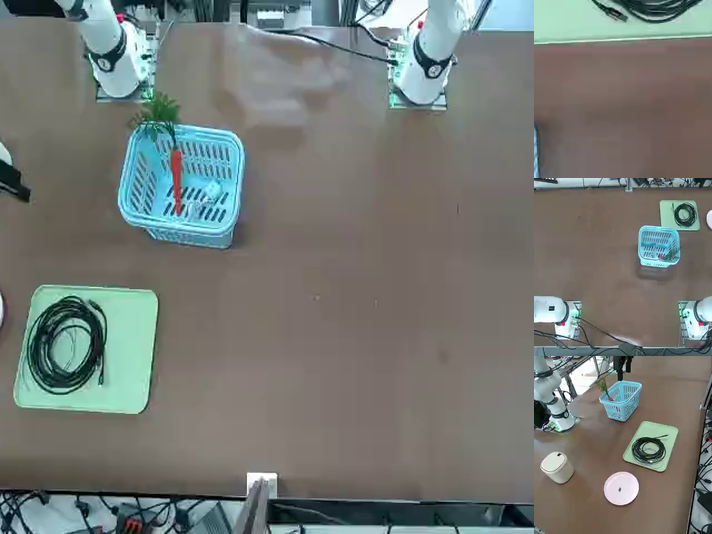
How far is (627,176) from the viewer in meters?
0.622

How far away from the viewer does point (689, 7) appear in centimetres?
53.1

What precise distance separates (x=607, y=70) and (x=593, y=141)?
127 mm

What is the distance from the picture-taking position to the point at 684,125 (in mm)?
598

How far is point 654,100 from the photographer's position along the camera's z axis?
1.922 ft

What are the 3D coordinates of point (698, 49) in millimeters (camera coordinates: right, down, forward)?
(119, -63, 564)

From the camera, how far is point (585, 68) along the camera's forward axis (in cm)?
56.9

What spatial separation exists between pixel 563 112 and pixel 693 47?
0.236 metres

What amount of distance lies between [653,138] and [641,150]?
3.0cm

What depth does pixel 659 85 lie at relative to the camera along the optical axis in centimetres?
57.9

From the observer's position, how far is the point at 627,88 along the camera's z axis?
0.579m

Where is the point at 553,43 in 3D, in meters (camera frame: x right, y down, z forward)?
(-0.110, -0.072, 0.557)

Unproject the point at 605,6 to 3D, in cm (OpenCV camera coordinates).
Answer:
(-2.8, -12.7, 54.1)

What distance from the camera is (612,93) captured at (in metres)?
0.581

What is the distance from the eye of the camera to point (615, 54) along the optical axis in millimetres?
564
